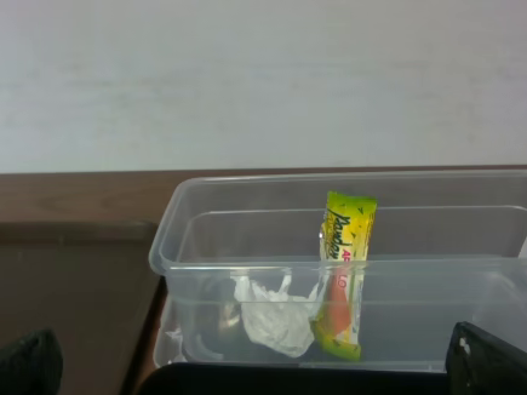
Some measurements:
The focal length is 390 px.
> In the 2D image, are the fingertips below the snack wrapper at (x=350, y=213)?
Yes.
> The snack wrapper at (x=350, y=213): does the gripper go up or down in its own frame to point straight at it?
Shift down.
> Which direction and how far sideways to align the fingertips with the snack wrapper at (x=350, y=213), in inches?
Should be 3.4 in to the right.
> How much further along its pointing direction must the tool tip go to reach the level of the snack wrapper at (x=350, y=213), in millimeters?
Around 226 mm to go.
